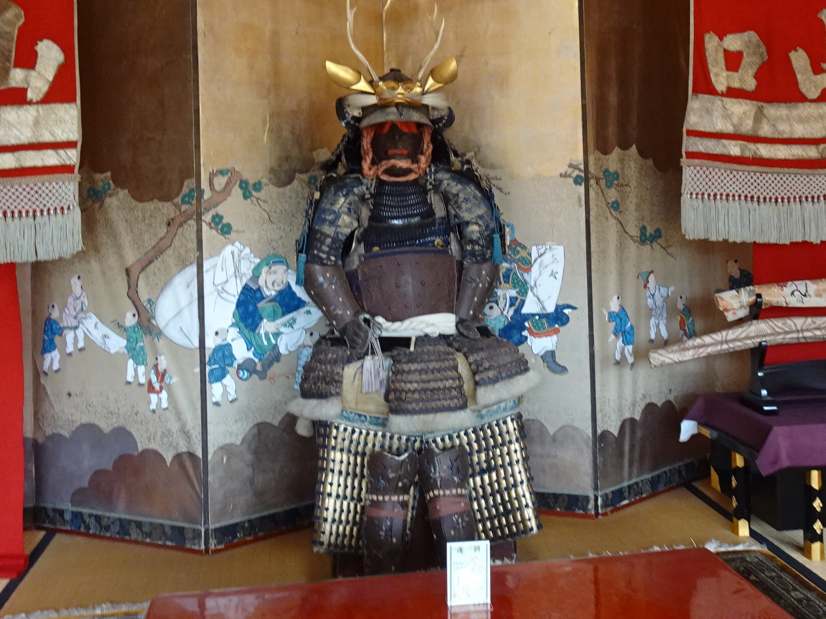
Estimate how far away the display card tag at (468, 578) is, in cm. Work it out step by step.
Endpoints: (469, 540), (469, 606)
Real span ~ 9.9 cm
Span in pixels = 606 - 540 = 66 px
Focal length ~ 910 px
Distance = focal length * real span / span in pixels = 910 * 9.9 / 66 = 136.5 cm
